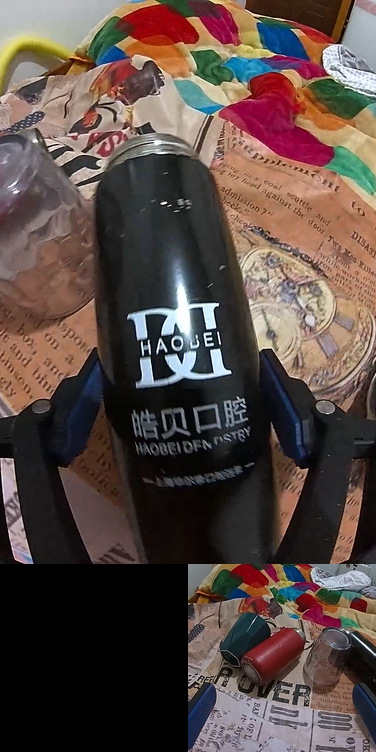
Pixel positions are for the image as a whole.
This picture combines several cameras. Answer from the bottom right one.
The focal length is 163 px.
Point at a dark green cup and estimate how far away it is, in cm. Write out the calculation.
Pixel: (244, 637)
Edges: (222, 657), (262, 618)
Apparent size = √((262 − 222)² + (657 − 618)²) = 56 px
Physical size ≈ 10.1 cm
Distance = focal length × physical size ÷ apparent size = 163 × 10.1 ÷ 56 = 29.4 cm
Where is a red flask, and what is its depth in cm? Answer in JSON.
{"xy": [270, 652], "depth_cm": 25.5}
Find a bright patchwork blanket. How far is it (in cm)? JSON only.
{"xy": [284, 581], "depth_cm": 88.1}
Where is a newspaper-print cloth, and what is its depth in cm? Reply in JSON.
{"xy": [284, 732], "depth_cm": 20.7}
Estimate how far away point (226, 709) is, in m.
0.224
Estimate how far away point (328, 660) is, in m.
0.250
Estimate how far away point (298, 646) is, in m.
0.291
